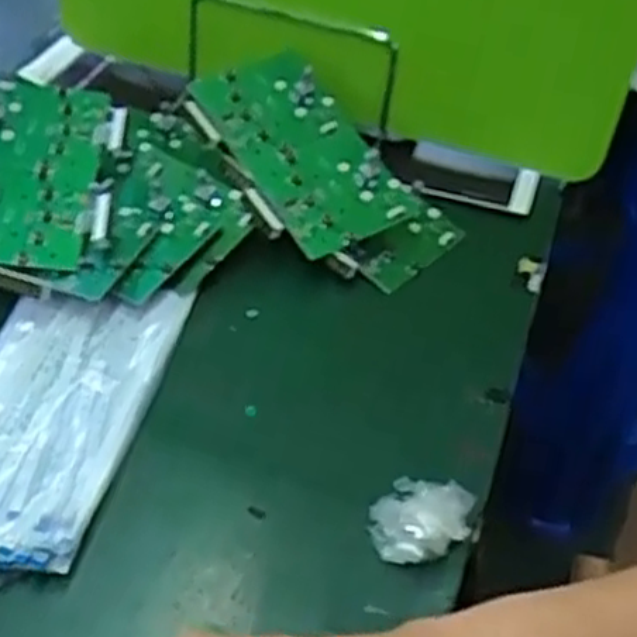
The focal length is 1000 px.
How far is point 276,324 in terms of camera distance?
56.2 cm

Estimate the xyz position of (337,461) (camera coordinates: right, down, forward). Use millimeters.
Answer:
(9, 70, 492)

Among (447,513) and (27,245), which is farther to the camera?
(27,245)

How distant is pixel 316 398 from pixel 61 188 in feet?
0.671

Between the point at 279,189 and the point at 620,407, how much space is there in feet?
2.737

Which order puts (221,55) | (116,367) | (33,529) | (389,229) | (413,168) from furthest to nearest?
(221,55) > (413,168) > (389,229) > (116,367) > (33,529)

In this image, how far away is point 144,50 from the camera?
85.1cm

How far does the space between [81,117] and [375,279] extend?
0.220 m

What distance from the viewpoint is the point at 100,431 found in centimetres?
47.6

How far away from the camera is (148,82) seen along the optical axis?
778 mm

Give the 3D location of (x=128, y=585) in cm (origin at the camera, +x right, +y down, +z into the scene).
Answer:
(-8.2, 11.5, 43.1)

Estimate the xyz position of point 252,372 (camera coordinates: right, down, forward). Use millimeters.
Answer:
(-35, 29, 534)

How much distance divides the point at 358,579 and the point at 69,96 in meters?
0.377

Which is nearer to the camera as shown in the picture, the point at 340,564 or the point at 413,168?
the point at 340,564

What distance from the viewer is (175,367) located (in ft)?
1.748

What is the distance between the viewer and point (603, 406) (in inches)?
51.55

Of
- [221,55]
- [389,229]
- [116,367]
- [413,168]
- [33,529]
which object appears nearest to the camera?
[33,529]

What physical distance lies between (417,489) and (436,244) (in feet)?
0.678

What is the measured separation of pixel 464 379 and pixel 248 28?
1.146 ft

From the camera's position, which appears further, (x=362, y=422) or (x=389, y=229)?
(x=389, y=229)

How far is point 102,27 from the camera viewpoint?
0.856m

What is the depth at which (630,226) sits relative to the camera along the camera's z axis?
3.851ft

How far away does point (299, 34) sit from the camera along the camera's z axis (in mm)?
723
